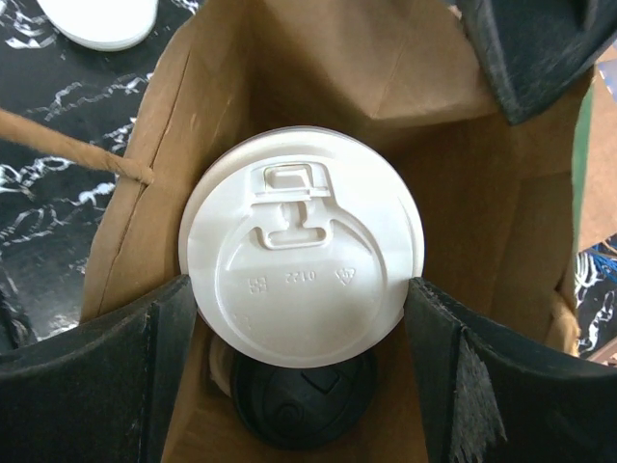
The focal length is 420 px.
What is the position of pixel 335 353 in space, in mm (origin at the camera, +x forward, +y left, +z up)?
(149, -10, -44)

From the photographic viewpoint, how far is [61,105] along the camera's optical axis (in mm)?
356

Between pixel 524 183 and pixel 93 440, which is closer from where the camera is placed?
pixel 93 440

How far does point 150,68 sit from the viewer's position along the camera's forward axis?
38.4 centimetres

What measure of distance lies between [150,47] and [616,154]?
0.552m

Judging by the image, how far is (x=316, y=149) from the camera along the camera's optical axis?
0.129 meters

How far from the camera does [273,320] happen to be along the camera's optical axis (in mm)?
147

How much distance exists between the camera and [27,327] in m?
0.329

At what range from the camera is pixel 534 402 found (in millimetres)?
59

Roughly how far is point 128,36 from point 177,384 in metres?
0.339

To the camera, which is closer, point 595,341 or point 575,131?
point 575,131

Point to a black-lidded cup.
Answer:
(303,412)

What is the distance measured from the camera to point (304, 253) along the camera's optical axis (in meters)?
0.140

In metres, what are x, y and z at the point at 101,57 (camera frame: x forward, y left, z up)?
(0.372, 0.182, 0.153)

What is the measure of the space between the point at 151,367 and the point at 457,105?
11.4 centimetres

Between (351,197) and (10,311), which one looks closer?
(351,197)

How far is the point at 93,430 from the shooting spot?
0.080 meters

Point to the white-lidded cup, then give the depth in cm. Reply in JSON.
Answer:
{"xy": [303, 260], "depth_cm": 14.1}

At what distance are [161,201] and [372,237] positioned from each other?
2.61 inches
